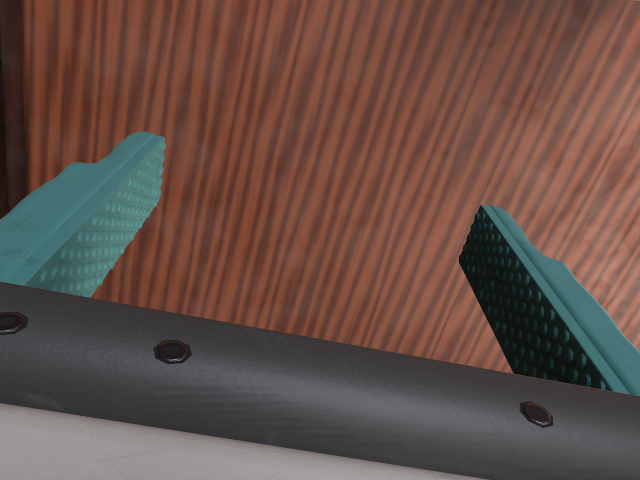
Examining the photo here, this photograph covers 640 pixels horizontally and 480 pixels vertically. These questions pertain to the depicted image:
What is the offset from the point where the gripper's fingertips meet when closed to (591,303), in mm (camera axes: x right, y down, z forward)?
(69, 29, -53)

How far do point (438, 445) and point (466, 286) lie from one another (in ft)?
1.95

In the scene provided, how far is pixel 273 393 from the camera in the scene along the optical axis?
0.07m

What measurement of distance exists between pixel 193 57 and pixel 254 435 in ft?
1.68

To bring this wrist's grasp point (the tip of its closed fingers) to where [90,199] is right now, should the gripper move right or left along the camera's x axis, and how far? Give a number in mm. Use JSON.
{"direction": "left", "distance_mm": 54}

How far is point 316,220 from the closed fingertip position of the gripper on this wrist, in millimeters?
409

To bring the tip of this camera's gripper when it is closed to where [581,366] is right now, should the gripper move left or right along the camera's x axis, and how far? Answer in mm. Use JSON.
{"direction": "right", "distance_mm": 56}

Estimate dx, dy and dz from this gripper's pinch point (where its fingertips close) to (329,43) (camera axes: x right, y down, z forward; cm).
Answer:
(0.9, -17.8, 32.4)

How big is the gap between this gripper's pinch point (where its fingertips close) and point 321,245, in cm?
42.4

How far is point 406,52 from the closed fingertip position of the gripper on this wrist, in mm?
379

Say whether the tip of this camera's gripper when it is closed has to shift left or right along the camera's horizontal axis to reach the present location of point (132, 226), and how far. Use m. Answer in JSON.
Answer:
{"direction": "left", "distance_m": 0.055}

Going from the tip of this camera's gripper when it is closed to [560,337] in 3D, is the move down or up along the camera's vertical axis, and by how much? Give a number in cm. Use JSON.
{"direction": "down", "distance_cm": 3.6}

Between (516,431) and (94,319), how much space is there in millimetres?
58

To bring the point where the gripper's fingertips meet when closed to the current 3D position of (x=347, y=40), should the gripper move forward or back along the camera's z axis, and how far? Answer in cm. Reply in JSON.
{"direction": "forward", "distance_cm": 32.3}

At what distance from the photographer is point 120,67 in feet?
1.70

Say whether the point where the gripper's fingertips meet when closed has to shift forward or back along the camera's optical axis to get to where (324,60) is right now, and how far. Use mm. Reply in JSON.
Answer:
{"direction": "forward", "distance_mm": 331}

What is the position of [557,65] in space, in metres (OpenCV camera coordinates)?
(0.236, -0.173, 0.519)

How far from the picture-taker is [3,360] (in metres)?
0.06

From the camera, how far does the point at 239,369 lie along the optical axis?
0.221 ft

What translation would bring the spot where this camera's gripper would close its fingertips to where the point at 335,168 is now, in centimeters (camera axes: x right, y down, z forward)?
(1.7, -6.4, 38.1)
